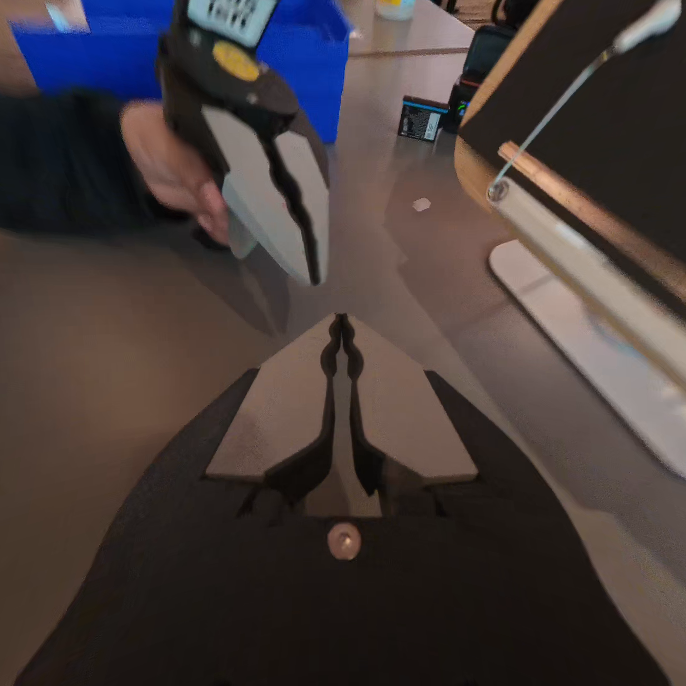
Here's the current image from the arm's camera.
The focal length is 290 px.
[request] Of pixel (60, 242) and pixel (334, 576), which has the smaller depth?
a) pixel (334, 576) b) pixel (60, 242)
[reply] a)
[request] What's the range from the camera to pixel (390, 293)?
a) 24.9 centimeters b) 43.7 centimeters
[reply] a)
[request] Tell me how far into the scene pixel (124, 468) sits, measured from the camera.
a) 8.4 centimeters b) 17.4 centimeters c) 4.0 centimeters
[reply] b)
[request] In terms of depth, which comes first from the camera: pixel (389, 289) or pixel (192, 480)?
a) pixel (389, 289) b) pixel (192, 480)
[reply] b)
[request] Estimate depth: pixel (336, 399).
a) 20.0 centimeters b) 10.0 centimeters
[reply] a)
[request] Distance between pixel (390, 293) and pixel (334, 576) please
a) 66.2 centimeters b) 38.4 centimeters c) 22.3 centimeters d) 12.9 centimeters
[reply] c)
